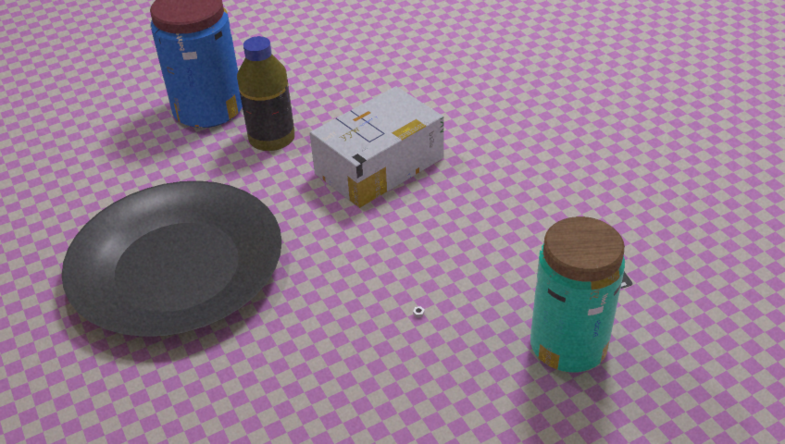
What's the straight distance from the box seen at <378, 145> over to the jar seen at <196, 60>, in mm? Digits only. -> 239
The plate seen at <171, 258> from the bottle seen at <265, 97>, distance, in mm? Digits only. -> 211
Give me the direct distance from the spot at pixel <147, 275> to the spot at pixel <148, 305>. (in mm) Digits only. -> 42
